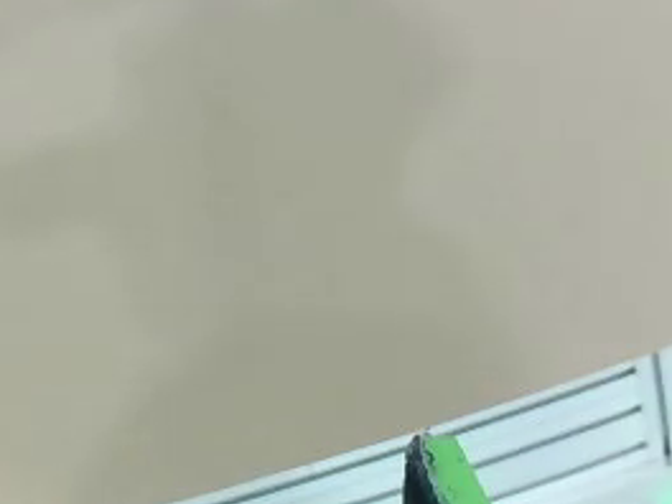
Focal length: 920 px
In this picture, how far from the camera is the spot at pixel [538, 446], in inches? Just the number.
23.5
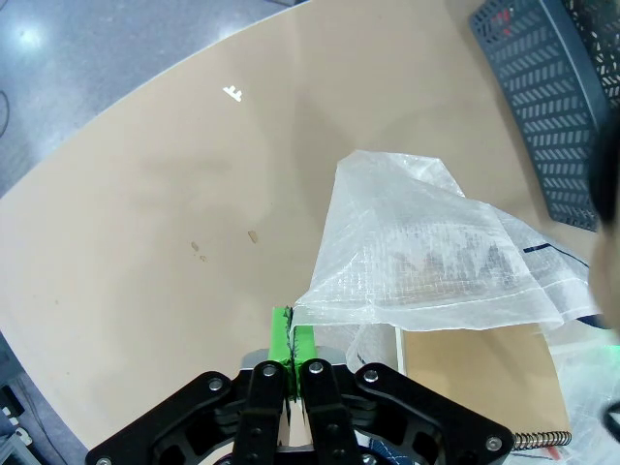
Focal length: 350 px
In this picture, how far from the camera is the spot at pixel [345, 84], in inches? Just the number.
12.6
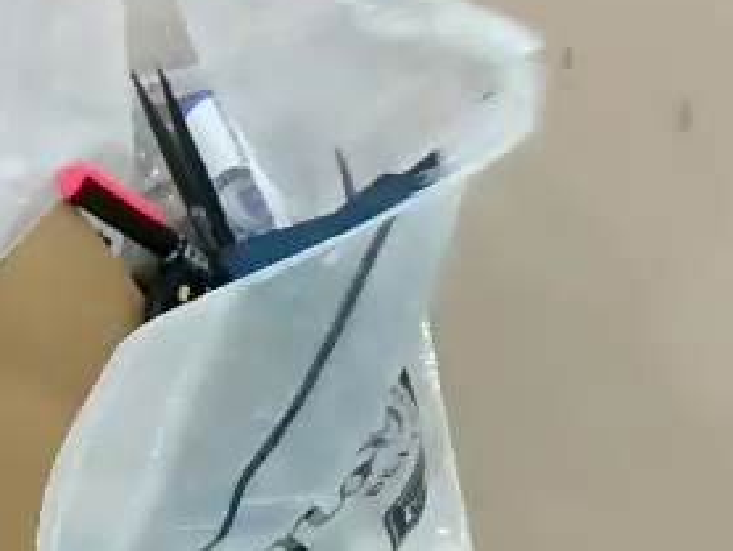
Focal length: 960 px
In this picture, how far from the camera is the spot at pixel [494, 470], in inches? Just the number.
16.8
